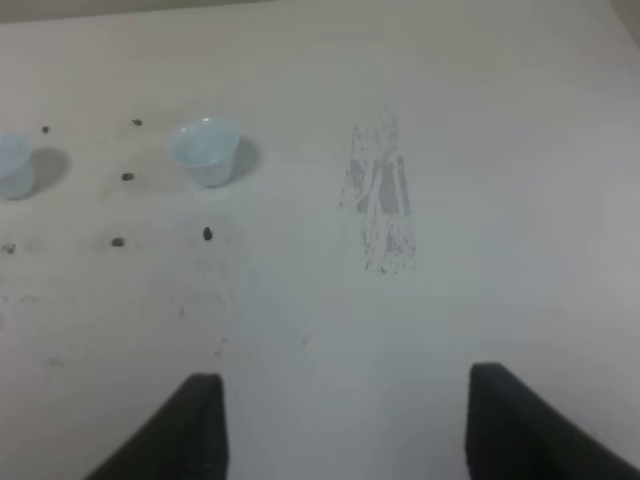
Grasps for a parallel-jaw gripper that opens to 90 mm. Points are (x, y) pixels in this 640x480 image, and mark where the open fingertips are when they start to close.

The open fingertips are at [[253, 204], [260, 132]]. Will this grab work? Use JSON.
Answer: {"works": false, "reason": "slips"}

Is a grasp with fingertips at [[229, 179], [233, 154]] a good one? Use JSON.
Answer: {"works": false, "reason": "too_narrow"}

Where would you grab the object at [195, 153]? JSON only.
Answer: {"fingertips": [[164, 178], [257, 154]]}

